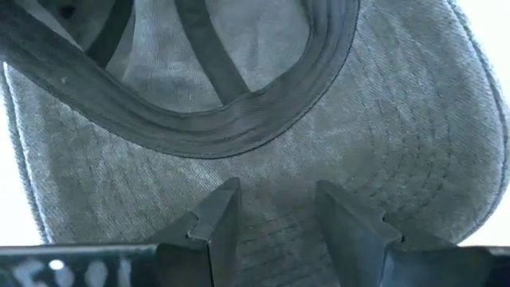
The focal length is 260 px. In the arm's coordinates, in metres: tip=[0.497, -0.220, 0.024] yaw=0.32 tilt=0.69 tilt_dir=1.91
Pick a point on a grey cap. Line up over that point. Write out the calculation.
Grey cap: pixel (263, 159)
Spot straight below the gripper: (281, 190)
Error right in the image ≈ -0.008 m
Error up in the image ≈ 0.012 m
Image right, in the arm's axes = (cos(yaw), sin(yaw)) = (cos(0.32), sin(0.32)) = (0.949, 0.315)
Image up, in the arm's axes = (-sin(yaw), cos(yaw)) = (-0.315, 0.949)
Move = error right × image right + error up × image up = -0.008 × (0.949, 0.315) + 0.012 × (-0.315, 0.949) = (-0.011, 0.009) m
Target = tip + move = (0.497, -0.220) + (-0.011, 0.009) = (0.486, -0.211) m
Length of the move = √((-0.011)² + 0.009²) = 0.014 m
Lined up before the move (within 0.02 m)? 0.014 < 0.02, so yes
